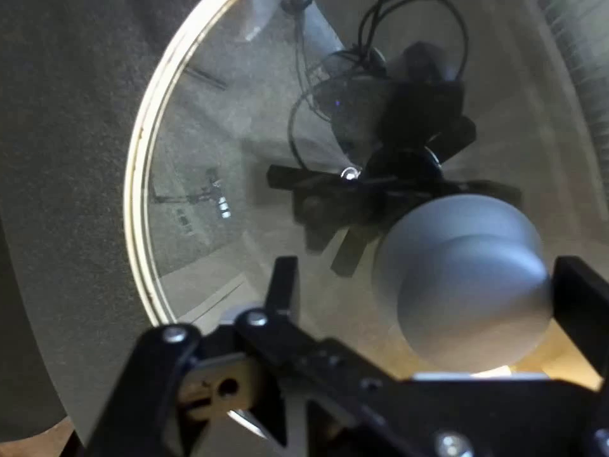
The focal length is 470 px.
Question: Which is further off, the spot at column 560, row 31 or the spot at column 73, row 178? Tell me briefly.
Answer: The spot at column 73, row 178 is farther.

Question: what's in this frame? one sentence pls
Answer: A close view of a clear glass lid with a metal rim and a rounded grey knob, with black gripper parts in front and dark reflections in the glass.

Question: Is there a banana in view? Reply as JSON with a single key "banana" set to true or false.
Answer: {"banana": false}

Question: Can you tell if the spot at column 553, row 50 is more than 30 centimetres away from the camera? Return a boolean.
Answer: false

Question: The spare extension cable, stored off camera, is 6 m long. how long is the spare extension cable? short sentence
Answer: The spare extension cable is 6 m long.

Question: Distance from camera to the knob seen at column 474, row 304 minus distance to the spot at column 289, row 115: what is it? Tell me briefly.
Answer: My estimate is -4.4 centimetres.

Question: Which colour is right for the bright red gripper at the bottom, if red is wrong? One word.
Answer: Black

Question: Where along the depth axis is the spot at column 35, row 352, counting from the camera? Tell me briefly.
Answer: Roughly 64.0 centimetres from the viewpoint.

